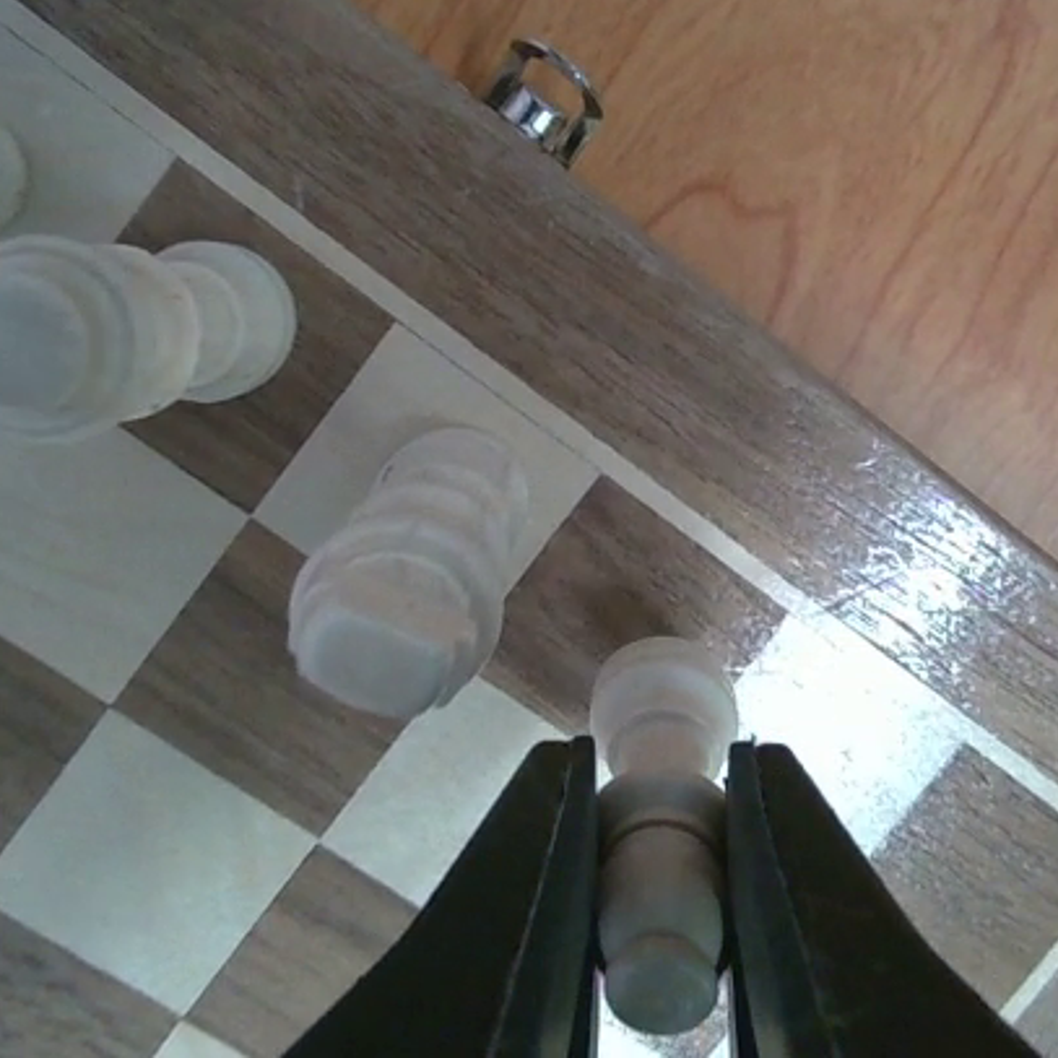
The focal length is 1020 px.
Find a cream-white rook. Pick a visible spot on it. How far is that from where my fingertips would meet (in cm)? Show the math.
Where the fingertips would meet: pixel (666, 805), depth ≈ 9.5 cm
Cream-white rook: pixel (63, 336), depth ≈ 7.2 cm
Forward = object depth − fingertip depth = 7.2 − 9.5 = -2.3 cm
Right of the fingertips ≈ -4.3 cm
Down from the fingertips ≈ -4.2 cm
Total distance = √(forward² + right² + down²) = √((-2.3)² + (-4.3)² + (-4.2)²) = 6.4 cm
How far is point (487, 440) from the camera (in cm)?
12.1
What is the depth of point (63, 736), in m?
0.12
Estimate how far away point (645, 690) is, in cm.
10.6
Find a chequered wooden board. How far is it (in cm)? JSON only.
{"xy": [123, 843], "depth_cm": 12.6}
